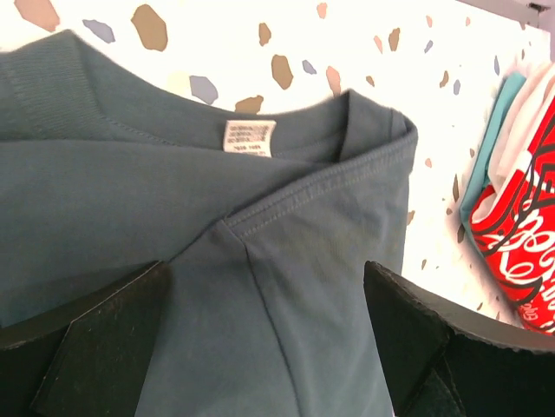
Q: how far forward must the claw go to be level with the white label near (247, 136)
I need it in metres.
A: 0.063 metres
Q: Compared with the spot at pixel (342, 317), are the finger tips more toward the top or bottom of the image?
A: top
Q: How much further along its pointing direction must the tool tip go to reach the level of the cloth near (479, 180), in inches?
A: 6.1 inches
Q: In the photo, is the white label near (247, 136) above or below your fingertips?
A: above
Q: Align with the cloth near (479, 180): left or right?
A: right
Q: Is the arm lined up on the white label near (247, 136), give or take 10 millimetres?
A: no
